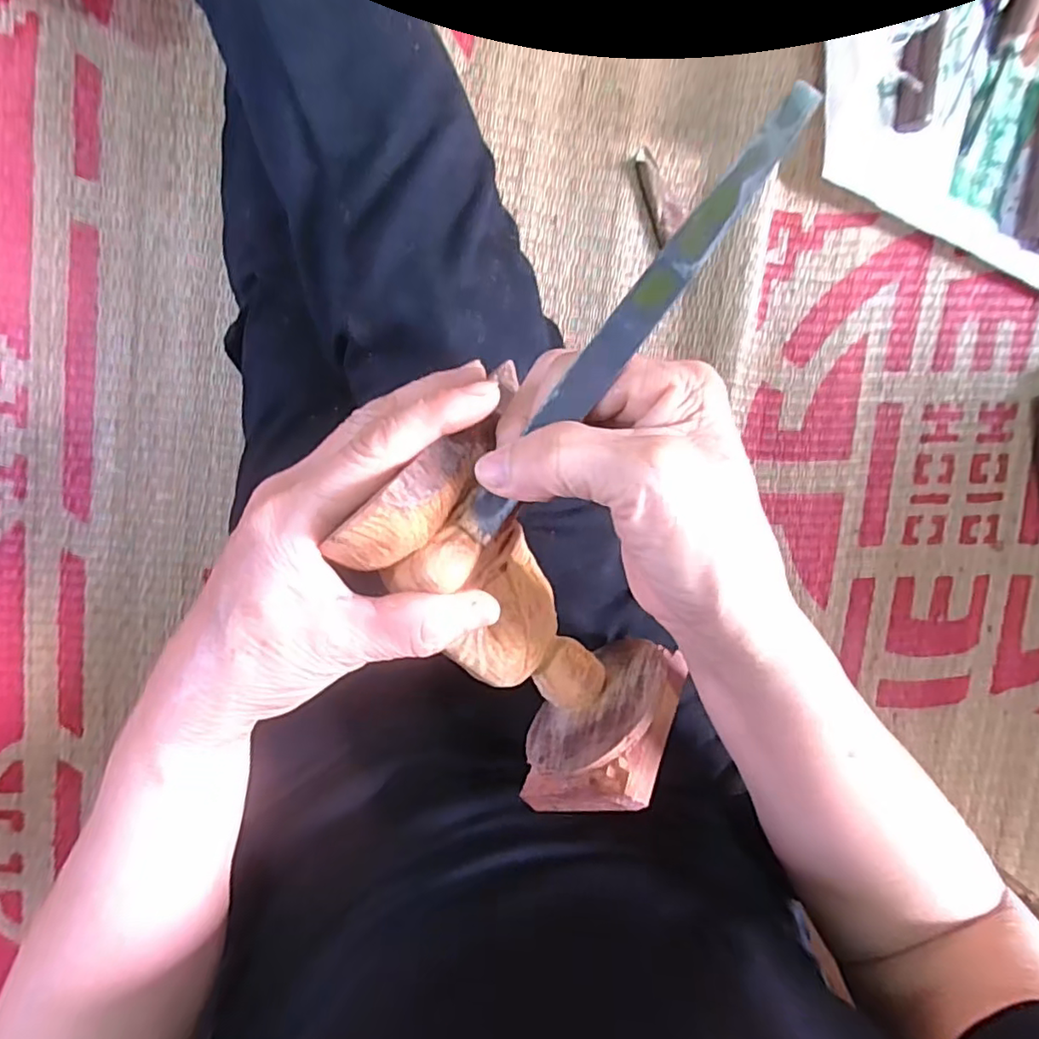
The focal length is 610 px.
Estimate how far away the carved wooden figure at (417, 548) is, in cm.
25.1
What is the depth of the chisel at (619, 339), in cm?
19.2
